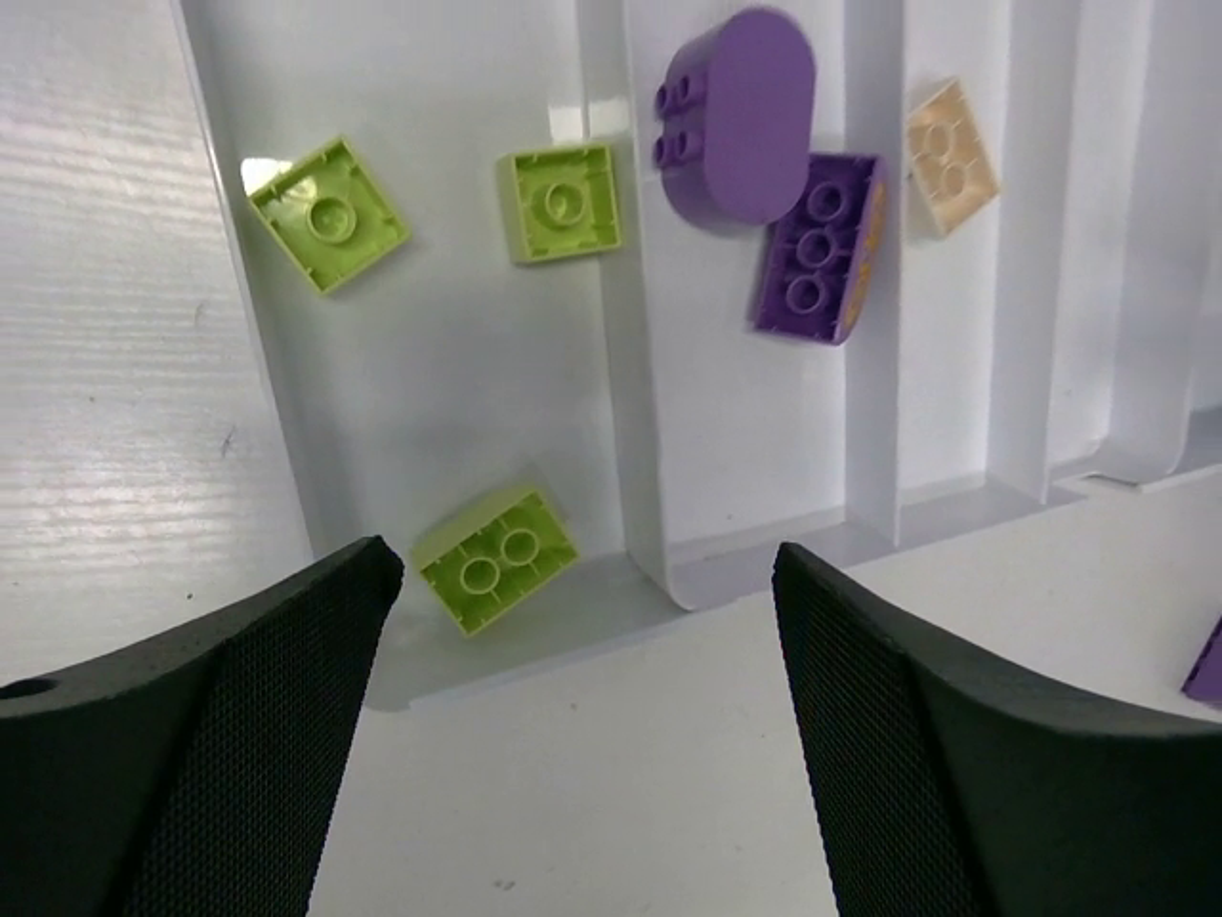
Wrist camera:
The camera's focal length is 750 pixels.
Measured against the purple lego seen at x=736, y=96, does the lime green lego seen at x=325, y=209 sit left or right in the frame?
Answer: left
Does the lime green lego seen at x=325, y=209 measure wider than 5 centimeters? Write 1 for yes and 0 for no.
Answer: 0
